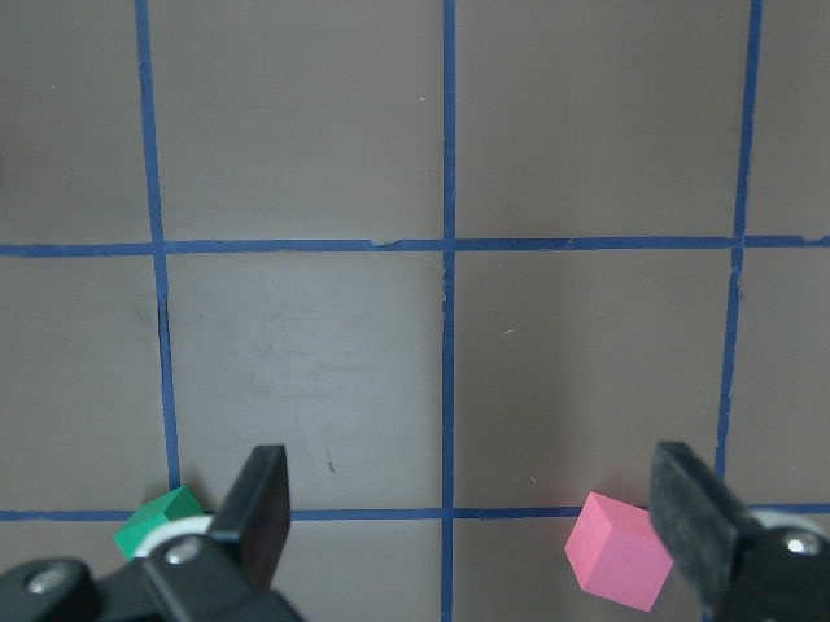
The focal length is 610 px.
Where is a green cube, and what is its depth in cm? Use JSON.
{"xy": [179, 504], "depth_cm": 50.6}
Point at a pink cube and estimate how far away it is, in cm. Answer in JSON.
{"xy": [620, 563], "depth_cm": 47.2}
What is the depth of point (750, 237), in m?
0.498
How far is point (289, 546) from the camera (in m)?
0.539
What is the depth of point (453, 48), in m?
0.473
